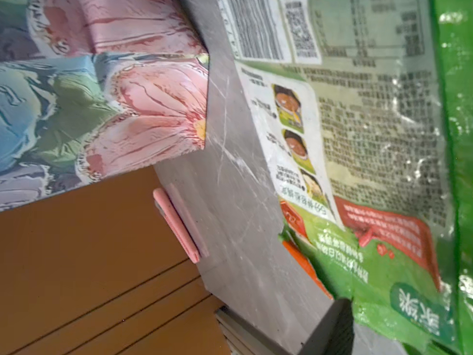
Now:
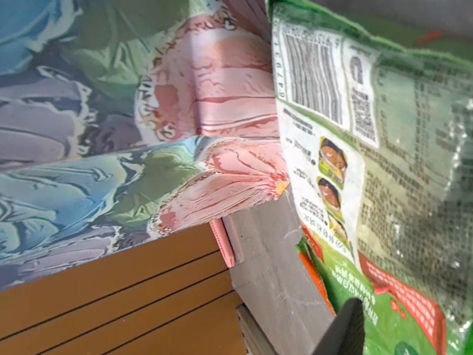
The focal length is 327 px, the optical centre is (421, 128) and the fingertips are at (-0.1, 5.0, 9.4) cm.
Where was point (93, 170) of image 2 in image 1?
[4, 89]
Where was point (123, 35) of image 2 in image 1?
out of view
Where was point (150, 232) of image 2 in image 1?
[80, 175]
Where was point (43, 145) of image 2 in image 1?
out of view
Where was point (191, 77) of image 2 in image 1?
[77, 5]
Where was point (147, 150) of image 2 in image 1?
[50, 72]
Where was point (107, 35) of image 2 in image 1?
out of view
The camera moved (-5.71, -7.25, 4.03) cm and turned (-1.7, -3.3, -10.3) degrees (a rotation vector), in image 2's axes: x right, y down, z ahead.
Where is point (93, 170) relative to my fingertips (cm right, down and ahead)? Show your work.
Match in image 1: (4, 89)
Lens distortion: small
Without the rotation = (4, 89) rotated by (1.7, 3.3, 10.3) degrees = (61, 14)
Shift in y = 14 - 170 = -156 px
Pixels from centre = 14 - 128 = -114 px
Depth = (focal length × move down - pixels from centre × move ahead) / shift = (327 × (-7.25) - (-114) × 4.03) / (-156) = (-2370.75 - (-459.42)) / (-156) = -1911.33 / (-156) = 12.3 cm
Right of the camera = (x - centre x) × depth / focal length = (93 - 421) × 12.3 / 327 = -12.3 cm
Down from the camera = (y - centre y) × depth / focal length = (170 - 128) × 12.3 / 327 = 1.6 cm
Offset = (right, down, depth) - fingertips = (-12.3, 1.6, 12.3) - (-0.1, 5.0, 9.4) = (-12.2, -3.4, 2.9) cm
Is that point where the fingertips would close? no
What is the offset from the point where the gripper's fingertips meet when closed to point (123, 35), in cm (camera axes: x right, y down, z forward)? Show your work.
Match in image 1: out of view, so can't triangulate
Depth ≈ 10.9 cm
Right of the camera ≈ -9.9 cm
Down from the camera ≈ -2.9 cm
Offset = (right, down, depth) - fingertips = (-9.9, -2.9, 10.9) - (-0.1, 5.0, 9.4) = (-9.8, -7.9, 1.5) cm
Is that point where the fingertips would close? no
